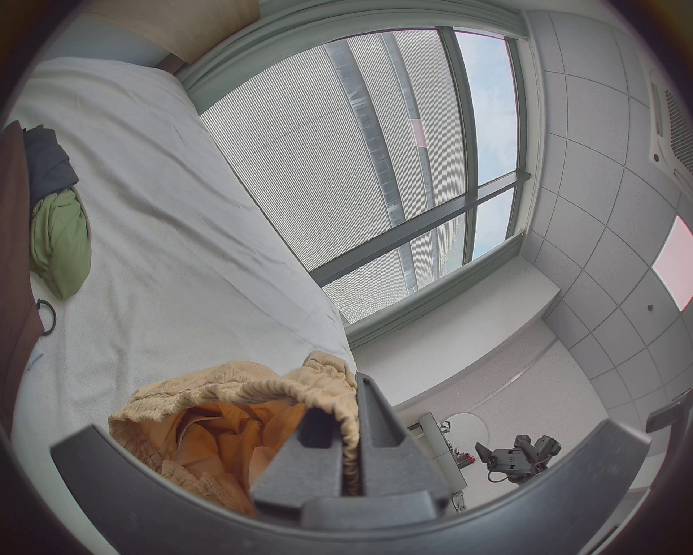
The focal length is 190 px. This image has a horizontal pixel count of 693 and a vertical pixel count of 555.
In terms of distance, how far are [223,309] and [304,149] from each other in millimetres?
1012

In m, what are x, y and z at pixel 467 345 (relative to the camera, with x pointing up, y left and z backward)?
(-0.752, -1.330, -1.767)

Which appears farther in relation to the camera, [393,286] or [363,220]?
[393,286]

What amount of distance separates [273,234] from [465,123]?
1649mm

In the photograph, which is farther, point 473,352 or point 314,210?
point 473,352

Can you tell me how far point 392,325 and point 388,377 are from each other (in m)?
0.583

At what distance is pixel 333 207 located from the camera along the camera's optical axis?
1.268m

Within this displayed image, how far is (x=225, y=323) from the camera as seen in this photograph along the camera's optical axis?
0.362 meters

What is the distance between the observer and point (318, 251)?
1472 millimetres

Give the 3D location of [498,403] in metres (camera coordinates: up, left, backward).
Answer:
(-1.578, -1.913, -1.655)

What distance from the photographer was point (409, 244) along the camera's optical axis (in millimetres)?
1586

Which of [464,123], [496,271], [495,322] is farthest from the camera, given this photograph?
[496,271]

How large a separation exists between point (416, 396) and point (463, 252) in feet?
5.574

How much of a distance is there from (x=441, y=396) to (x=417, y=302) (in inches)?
52.85

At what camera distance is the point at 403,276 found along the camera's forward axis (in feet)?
5.974

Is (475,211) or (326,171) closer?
(326,171)

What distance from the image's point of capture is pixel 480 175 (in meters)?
1.431

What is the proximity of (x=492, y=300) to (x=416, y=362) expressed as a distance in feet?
4.005

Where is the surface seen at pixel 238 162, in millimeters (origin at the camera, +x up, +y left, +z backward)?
(653, 614, -874)

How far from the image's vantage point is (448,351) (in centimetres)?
181.2

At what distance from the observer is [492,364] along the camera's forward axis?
6.378 feet

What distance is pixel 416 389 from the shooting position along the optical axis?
5.569ft

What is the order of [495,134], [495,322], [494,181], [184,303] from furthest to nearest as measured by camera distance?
[495,322], [494,181], [495,134], [184,303]
